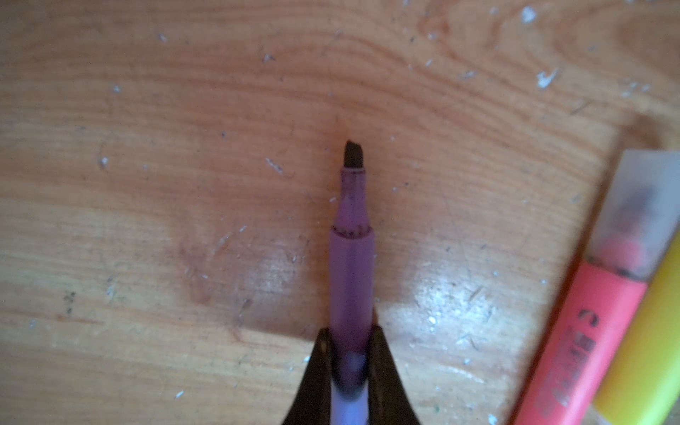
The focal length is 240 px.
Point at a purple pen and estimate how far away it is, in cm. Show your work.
Position in the image: (352, 238)
Endpoints: (347, 400), (354, 143)
Span in the image = √((354 - 347)² + (400 - 143)²) = 257 px
Physical span ≈ 8.7 cm
Depth = focal length · physical span / span in the image = 240 · 8.7 / 257 = 8.1 cm
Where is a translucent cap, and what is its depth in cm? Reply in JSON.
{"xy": [629, 217], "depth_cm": 7.4}
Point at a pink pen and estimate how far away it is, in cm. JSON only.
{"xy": [627, 255], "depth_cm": 7.5}
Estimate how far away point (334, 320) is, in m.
0.086
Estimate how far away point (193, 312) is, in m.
0.099
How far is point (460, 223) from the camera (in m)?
0.084
